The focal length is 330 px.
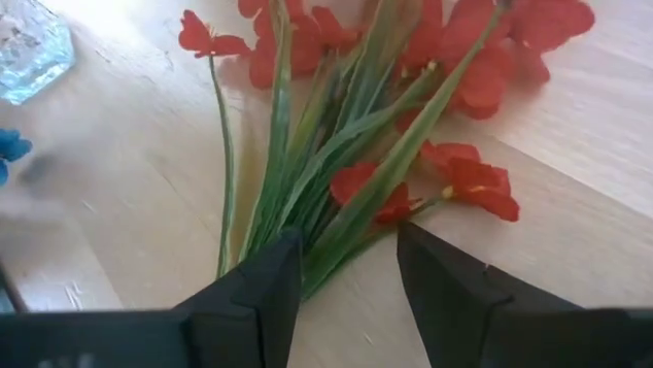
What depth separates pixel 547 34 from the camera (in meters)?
0.112

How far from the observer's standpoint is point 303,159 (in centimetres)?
12.9

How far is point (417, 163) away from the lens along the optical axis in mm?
116

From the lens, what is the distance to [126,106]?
17.7 cm

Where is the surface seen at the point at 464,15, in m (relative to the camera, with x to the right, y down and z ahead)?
(0.051, -0.062, 0.122)

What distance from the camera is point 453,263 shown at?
0.253 ft

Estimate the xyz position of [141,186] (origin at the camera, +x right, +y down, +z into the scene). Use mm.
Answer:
(-86, 1, 154)

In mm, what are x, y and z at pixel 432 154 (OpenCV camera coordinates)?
(36, -10, 115)

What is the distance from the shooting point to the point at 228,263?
4.96 inches

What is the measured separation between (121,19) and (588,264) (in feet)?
0.876

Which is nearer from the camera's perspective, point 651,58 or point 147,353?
point 147,353

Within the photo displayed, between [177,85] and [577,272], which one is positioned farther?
[177,85]

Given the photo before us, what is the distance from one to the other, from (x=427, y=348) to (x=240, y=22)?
0.551ft

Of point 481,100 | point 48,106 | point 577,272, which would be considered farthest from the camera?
point 48,106

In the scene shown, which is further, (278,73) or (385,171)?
(278,73)

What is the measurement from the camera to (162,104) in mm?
169

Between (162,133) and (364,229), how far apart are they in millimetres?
112

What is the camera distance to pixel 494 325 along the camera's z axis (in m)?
0.060

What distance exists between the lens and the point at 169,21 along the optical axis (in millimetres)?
192

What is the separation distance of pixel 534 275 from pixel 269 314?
7.7cm

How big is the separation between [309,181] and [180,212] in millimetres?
60

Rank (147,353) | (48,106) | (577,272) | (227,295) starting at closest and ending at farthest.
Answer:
(147,353) < (227,295) < (577,272) < (48,106)
